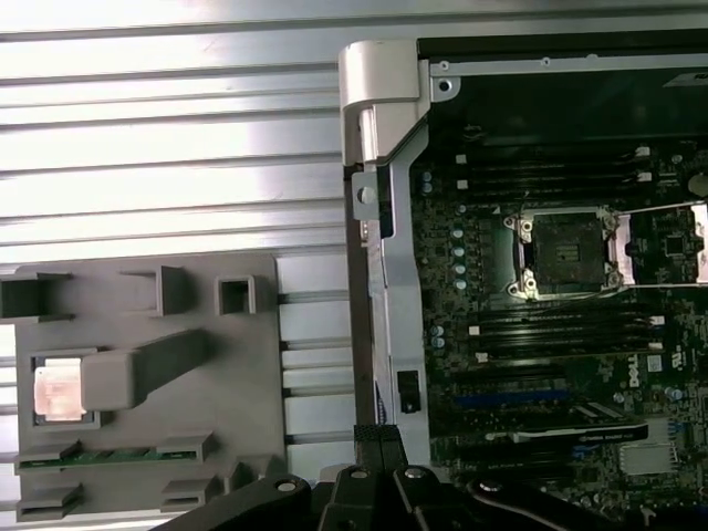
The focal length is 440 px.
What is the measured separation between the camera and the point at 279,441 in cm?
36.5

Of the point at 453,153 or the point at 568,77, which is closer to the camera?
the point at 568,77

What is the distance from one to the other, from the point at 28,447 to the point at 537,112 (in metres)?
0.466

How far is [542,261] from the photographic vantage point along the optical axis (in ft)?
1.169

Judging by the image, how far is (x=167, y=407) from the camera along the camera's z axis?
0.364 m

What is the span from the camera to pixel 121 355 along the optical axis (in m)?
0.228

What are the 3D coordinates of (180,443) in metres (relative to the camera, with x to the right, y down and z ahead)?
(-0.137, 0.138, 0.349)

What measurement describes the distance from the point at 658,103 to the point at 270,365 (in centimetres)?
34.0

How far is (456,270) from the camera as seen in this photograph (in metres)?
0.348

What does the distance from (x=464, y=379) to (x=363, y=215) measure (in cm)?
19.4

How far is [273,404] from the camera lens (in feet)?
1.202

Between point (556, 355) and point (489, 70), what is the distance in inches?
9.54

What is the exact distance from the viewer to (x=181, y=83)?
379 millimetres

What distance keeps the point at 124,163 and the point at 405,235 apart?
0.280 m

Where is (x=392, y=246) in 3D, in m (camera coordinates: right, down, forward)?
(0.020, -0.012, 0.221)

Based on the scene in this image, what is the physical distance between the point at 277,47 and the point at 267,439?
337 millimetres

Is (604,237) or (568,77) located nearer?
(568,77)

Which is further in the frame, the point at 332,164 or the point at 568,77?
the point at 332,164

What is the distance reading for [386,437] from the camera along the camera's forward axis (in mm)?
149

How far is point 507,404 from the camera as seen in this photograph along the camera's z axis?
335 mm

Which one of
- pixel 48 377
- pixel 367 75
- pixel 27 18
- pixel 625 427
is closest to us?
pixel 367 75

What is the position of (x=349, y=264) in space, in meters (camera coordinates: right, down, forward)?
(-0.002, -0.004, 0.359)

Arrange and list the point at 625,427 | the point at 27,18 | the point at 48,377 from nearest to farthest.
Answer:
1. the point at 625,427
2. the point at 48,377
3. the point at 27,18
